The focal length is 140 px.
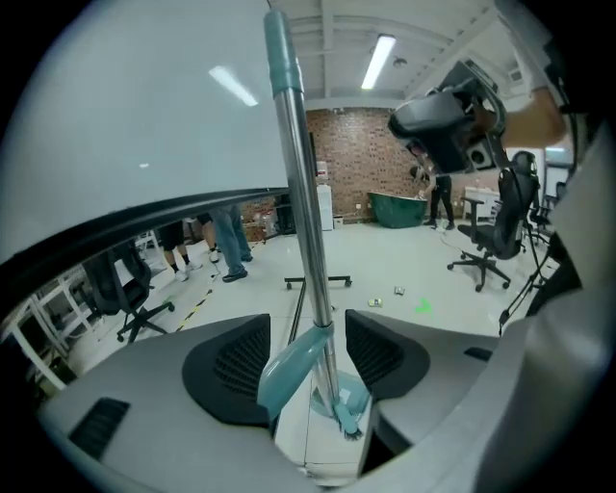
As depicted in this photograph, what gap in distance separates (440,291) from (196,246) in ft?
12.737

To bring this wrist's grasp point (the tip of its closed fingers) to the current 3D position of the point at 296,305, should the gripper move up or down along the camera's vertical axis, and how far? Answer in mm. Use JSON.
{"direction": "down", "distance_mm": 405}

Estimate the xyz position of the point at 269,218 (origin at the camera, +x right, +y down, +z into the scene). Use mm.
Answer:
(-710, -469, 2578)

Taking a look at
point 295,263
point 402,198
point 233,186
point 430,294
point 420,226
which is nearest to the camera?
point 233,186

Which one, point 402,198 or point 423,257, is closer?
point 423,257

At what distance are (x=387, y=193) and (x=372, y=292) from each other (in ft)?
7.798

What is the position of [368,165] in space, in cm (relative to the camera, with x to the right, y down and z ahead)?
(114.5, -151.5, 247.3)

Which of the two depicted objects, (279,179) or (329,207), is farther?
(329,207)

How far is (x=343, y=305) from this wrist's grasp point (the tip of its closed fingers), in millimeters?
966

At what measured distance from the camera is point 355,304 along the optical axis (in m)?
0.950

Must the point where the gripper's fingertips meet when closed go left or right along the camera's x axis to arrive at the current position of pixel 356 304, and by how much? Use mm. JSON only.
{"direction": "right", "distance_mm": 330}

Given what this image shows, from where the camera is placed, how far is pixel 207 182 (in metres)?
0.124

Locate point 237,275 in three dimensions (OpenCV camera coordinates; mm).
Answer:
(-740, 335, 1391)

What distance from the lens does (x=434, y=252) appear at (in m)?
1.412

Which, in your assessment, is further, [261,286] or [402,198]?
[402,198]

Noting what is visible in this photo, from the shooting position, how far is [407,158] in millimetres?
2314

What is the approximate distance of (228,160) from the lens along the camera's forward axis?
15.2cm

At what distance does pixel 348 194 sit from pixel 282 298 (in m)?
2.362

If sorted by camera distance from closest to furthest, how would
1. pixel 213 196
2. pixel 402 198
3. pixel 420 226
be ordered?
pixel 213 196 < pixel 402 198 < pixel 420 226

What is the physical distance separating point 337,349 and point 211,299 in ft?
3.686

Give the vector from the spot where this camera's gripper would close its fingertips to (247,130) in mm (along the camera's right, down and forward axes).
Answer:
(-106, -235, 77)

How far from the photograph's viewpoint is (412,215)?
7.291 ft

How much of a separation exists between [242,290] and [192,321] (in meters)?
0.502

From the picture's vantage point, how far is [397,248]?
5.420 ft

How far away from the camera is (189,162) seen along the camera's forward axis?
0.098 metres

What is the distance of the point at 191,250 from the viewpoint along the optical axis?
2.449 metres

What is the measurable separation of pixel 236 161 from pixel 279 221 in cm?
247.1
